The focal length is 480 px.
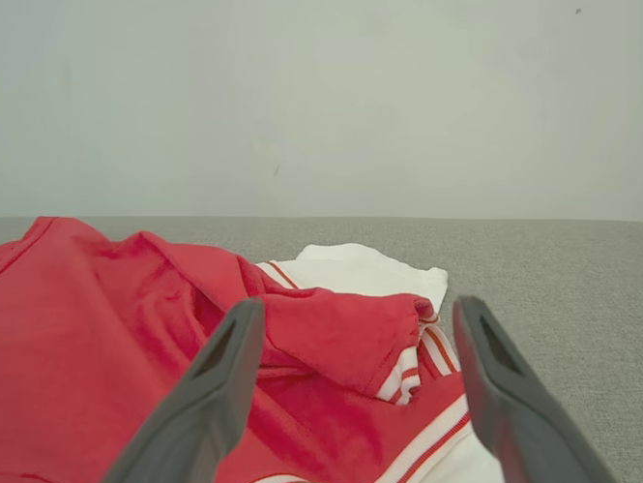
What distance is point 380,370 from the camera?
224 millimetres

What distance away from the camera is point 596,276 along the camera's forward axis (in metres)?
0.37

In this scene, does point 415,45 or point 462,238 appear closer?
point 462,238

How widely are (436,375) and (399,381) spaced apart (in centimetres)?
3.0

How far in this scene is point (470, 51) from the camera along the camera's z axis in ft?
1.97

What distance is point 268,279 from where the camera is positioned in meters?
0.33

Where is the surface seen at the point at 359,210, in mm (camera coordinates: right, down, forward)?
(58, -45, 702)

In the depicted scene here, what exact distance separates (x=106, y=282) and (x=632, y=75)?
0.64 meters

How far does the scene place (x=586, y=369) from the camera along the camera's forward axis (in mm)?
268

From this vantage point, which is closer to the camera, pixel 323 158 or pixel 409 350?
pixel 409 350

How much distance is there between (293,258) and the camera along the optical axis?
1.356ft

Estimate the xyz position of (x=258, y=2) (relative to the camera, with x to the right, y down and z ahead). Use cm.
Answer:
(-7.2, -28.6, 61.8)

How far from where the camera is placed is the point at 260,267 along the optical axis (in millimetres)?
358

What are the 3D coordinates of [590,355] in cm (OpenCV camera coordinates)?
(17.2, 7.2, 27.8)

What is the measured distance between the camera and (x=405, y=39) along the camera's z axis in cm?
60.7

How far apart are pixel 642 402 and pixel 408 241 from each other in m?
0.24

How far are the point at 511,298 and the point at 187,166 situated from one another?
518 mm

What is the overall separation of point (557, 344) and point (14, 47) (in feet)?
2.45

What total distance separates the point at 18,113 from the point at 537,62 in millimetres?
697

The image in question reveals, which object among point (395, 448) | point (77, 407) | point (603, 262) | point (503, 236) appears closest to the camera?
point (395, 448)

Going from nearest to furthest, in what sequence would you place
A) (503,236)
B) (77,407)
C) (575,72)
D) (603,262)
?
(77,407)
(603,262)
(503,236)
(575,72)

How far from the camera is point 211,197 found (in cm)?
72.7
